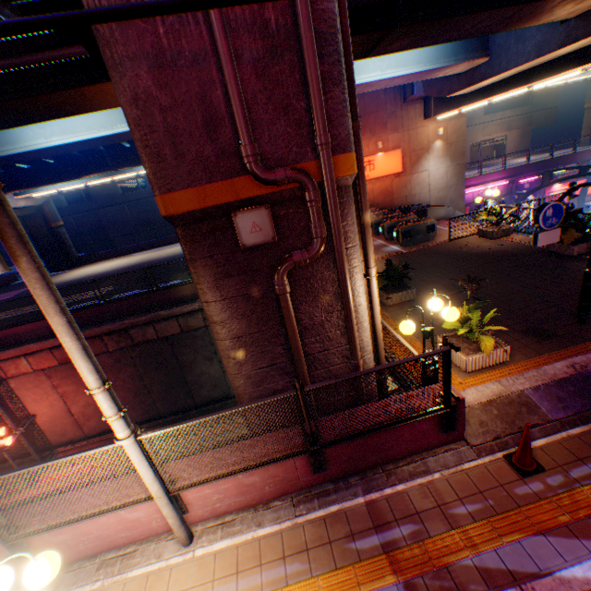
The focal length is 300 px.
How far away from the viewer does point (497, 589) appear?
11.6ft

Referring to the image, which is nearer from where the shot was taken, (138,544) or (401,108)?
(138,544)

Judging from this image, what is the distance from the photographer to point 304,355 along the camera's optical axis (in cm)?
591

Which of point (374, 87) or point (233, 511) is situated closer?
point (233, 511)

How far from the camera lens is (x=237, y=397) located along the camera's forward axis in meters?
6.13

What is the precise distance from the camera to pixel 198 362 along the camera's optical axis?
15.7 metres

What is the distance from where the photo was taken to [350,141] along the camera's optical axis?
4711mm

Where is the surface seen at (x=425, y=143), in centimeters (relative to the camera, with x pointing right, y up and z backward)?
(948, 1110, -2159)

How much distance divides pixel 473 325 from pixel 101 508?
25.5 feet

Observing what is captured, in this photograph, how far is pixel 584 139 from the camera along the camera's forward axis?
38.7 metres

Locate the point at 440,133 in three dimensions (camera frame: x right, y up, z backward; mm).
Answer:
(10324, 11577, -21109)

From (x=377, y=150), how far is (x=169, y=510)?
905 inches

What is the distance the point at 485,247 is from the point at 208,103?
13.5 m

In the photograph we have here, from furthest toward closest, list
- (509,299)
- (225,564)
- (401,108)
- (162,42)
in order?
(401,108) > (509,299) > (225,564) > (162,42)

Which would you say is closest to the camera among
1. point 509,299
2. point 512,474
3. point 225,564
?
point 225,564

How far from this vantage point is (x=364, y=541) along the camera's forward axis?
4.26m

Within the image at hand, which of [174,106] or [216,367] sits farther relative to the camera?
[216,367]

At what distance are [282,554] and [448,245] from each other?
14314 millimetres

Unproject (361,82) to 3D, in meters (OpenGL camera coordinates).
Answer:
(2.86, 9.22, -12.80)

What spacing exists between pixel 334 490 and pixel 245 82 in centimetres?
644

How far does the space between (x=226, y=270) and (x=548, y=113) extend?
217 feet

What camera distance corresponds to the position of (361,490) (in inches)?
193

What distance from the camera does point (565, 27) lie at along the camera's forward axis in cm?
1017
